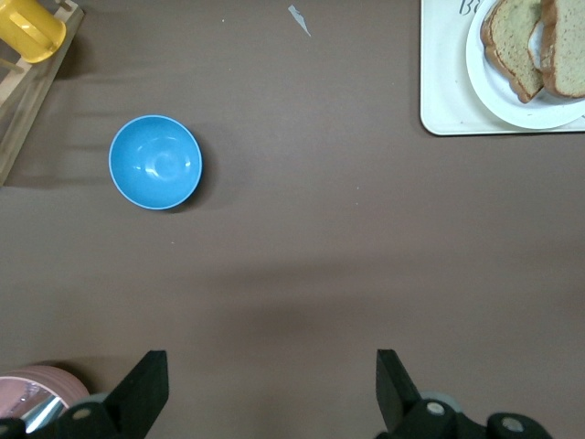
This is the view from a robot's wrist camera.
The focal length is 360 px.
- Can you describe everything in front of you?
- I'm looking down at a brownish-grey surface with a blue bowl on it and a white tray at the top right holding a white plate with slices of bread. A yellow mug sits on a wooden rack at the top left, and something pink and round is partly visible at the bottom left. My two black gripper fingers reach in from the bottom edge.
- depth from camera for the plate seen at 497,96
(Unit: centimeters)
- Depth: 54.3 cm.
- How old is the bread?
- I can't tell how old the bread is just from looking at it.
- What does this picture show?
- It shows a view from above of a brownish-grey surface with a blue bowl, a plate of sliced bread on a white tray, a yellow mug on a wooden rack, and a black gripper at the bottom.
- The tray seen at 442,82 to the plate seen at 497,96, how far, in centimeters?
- Close to 8.8 cm.
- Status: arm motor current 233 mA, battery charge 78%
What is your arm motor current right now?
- It's 233 mA.
